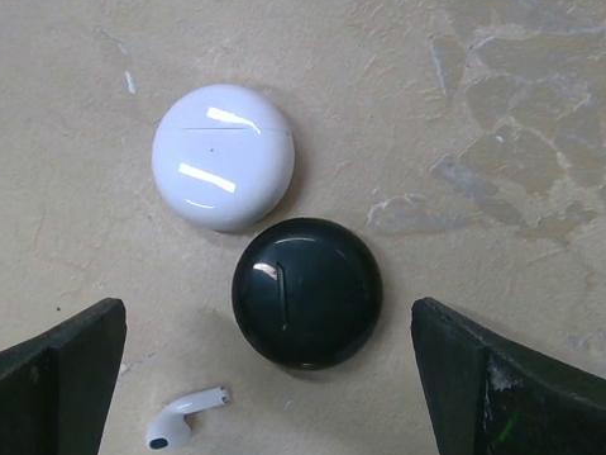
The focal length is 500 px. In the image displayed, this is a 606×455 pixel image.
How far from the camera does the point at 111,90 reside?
0.630 feet

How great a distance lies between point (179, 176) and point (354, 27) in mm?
82

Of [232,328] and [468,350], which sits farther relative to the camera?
[232,328]

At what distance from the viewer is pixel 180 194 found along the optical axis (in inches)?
6.42

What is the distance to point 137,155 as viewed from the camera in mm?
188

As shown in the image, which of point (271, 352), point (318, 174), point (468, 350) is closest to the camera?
point (468, 350)

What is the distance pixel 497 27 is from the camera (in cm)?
17.4

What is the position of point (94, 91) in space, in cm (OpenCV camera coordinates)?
(-8.2, -5.3, 19.3)

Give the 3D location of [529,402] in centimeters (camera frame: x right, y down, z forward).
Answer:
(3.7, 2.9, 8.3)

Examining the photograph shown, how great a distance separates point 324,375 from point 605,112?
0.410 feet

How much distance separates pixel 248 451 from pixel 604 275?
13.1 cm

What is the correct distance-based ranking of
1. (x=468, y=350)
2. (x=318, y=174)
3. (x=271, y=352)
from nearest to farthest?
(x=468, y=350)
(x=271, y=352)
(x=318, y=174)

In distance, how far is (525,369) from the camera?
9.1 centimetres

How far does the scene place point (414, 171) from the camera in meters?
0.173

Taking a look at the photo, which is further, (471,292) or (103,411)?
(471,292)

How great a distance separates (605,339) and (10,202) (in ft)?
0.725

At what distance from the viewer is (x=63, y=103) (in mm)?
195

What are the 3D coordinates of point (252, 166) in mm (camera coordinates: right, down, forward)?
(-16, -19, 159)

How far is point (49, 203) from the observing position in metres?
0.191

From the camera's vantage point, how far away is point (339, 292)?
0.500 feet

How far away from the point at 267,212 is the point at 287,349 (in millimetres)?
45

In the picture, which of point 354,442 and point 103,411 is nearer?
point 103,411

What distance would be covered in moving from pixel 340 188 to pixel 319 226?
0.076 feet
